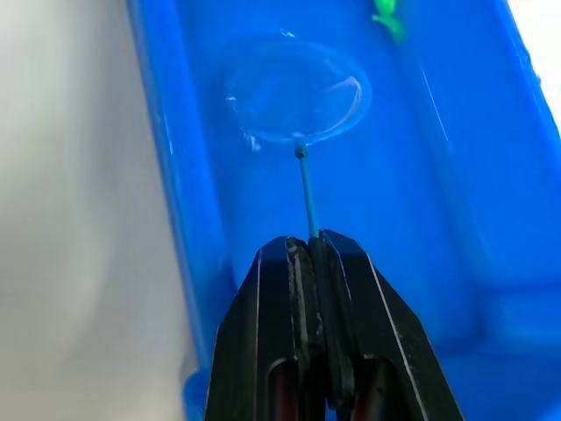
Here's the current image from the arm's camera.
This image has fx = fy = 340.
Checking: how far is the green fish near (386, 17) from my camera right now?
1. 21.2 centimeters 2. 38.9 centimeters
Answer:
1.
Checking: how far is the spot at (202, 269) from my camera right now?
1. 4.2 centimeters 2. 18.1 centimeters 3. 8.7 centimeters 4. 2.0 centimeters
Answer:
3.
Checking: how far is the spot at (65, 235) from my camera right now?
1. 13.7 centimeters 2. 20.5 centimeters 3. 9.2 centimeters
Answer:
1.
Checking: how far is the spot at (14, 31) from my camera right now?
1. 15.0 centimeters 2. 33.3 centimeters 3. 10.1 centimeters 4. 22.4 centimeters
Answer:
1.
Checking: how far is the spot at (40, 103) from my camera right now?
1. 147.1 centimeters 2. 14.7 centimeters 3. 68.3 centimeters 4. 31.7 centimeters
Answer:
2.
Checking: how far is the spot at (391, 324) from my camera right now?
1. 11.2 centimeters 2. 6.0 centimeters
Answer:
2.
